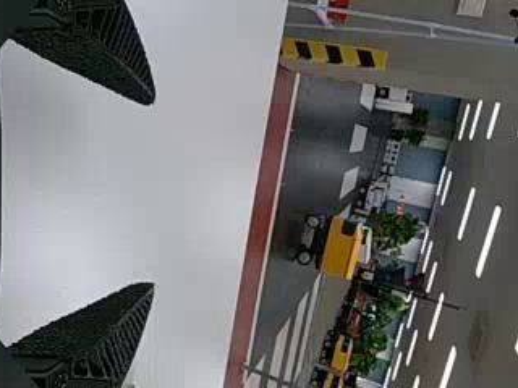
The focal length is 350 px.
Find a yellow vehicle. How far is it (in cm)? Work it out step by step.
Pixel: (334, 246)
Edges: (325, 272), (338, 217)
Size in pixels = sqrt((338 - 325)**2 + (272 - 217)**2) = 57 px
Real size ~ 71.6 cm
Depth = focal length * real size / size in pixels = 350 * 71.6 / 57 = 439.6 cm
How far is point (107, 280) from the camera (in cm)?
31.5
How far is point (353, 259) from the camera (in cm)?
442.4
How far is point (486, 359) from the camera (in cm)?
476.1
